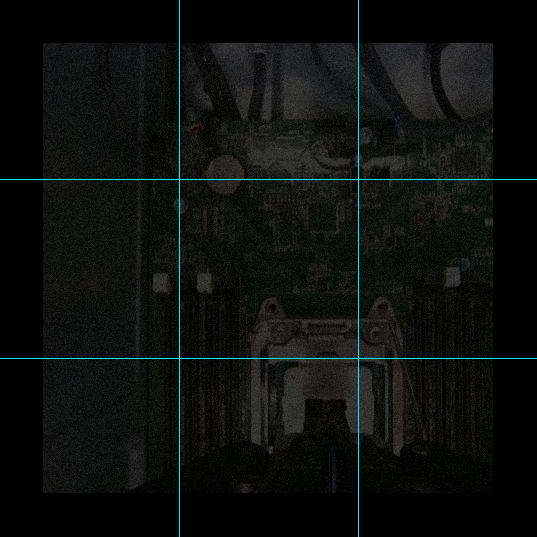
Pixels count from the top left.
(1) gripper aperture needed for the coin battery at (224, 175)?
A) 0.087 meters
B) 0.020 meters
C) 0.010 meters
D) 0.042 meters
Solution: B)
